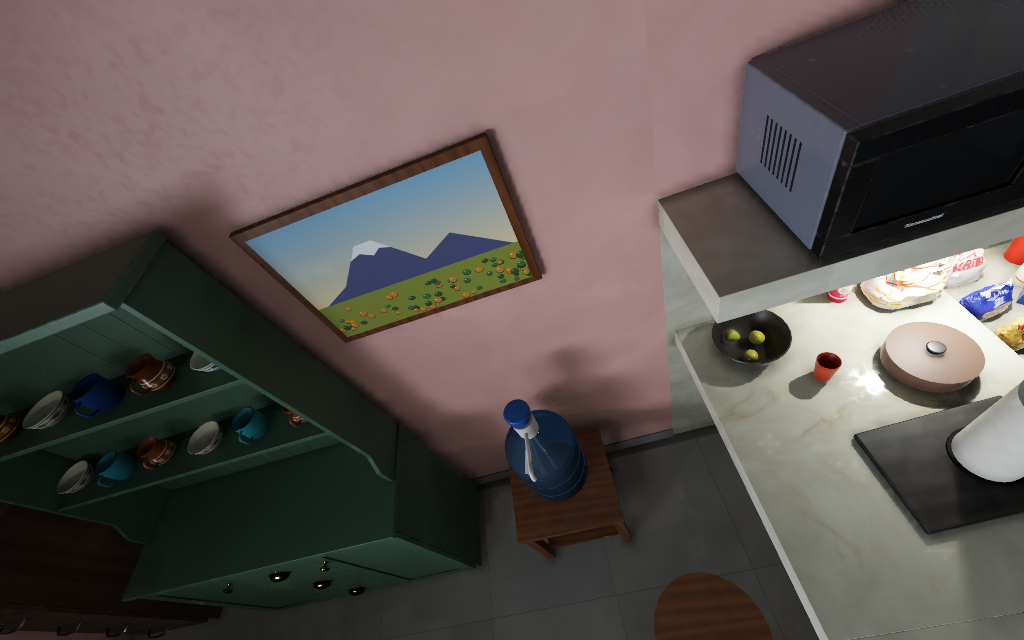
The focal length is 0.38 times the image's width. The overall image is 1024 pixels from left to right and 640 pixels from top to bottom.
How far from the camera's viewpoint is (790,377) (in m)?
1.27

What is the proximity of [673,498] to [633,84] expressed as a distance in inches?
73.91

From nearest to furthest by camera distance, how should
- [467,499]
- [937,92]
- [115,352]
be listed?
[937,92] → [115,352] → [467,499]

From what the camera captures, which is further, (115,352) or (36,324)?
(115,352)

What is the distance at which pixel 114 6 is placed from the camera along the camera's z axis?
0.66m

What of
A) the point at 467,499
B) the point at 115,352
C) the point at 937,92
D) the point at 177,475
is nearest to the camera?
the point at 937,92

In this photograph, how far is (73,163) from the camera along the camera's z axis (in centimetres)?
82.4

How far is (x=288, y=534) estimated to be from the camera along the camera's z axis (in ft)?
5.18

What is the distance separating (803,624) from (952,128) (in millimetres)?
1853

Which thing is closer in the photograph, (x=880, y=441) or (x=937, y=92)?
(x=937, y=92)

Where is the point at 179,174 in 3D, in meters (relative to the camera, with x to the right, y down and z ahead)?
(-0.695, -0.304, 0.866)

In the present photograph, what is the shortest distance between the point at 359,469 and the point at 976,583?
1.78m

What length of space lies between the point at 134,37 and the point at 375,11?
0.40 m

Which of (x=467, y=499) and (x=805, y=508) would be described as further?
(x=467, y=499)

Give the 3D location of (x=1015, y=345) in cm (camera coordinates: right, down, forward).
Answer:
(140.1, 7.1, 115.2)

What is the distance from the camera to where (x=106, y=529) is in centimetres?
201.6

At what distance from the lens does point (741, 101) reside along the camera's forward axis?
2.939 feet

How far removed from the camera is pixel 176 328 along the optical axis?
92.5cm

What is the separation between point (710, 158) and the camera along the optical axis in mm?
991

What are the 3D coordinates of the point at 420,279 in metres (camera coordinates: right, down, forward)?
(-0.251, -0.111, 1.136)

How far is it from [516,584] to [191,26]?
7.503 feet

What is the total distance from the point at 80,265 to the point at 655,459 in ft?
7.49

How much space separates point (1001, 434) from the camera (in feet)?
2.86
